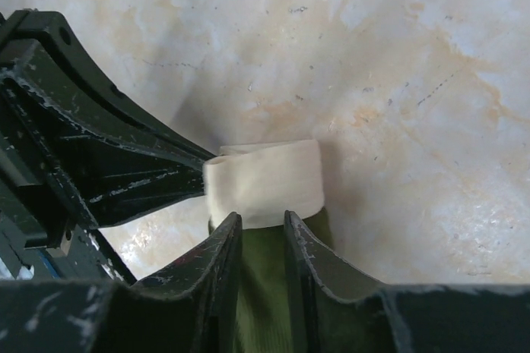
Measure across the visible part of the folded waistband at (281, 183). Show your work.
Physical span ≈ 6.4 cm
Endpoints: (204, 190), (323, 180)
Span in pixels = √((323 − 204)² + (190 − 180)²) = 119 px
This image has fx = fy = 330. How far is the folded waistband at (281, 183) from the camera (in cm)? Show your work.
Distance from the camera = focal length × physical span / span in pixels = 330 × 6.4 / 119 = 17.7 cm
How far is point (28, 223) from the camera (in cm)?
15.1
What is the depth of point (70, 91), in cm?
13.5
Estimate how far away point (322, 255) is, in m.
0.094
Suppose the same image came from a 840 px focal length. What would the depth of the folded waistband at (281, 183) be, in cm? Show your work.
Distance from the camera = focal length × physical span / span in pixels = 840 × 6.4 / 119 = 45.2 cm
